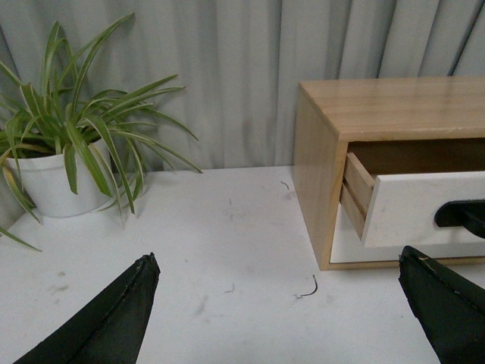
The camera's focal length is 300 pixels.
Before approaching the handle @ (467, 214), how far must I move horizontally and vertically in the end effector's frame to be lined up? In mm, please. It's 192 millimetres right and 86 millimetres down in the gripper's frame.
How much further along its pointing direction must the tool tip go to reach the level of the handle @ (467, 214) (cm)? I'd say 14.1 centimetres.
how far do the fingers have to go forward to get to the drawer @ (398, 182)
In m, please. Roughly 0.149 metres.
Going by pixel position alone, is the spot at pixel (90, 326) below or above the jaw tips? The spot at pixel (90, 326) appears below the jaw tips in the picture.
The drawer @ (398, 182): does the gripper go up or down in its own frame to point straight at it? It's down in the gripper's frame.
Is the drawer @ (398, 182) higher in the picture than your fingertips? Yes.
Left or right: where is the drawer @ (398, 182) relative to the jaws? Right, as far as I can tell.
